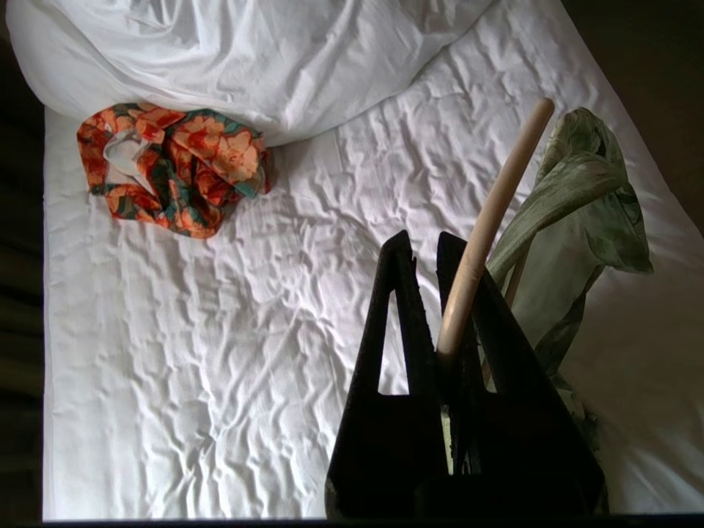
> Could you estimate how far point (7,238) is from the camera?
about 162.6 centimetres
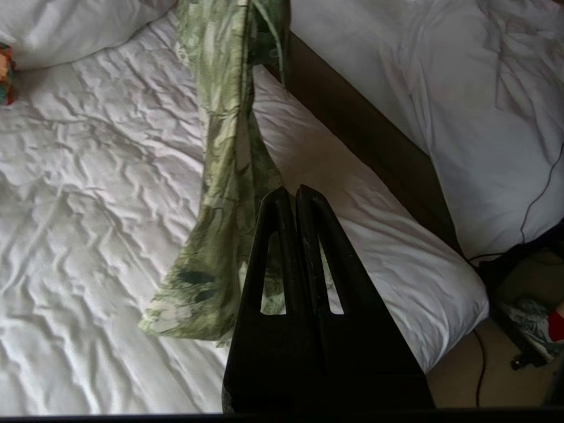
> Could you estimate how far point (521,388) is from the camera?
about 135.7 centimetres
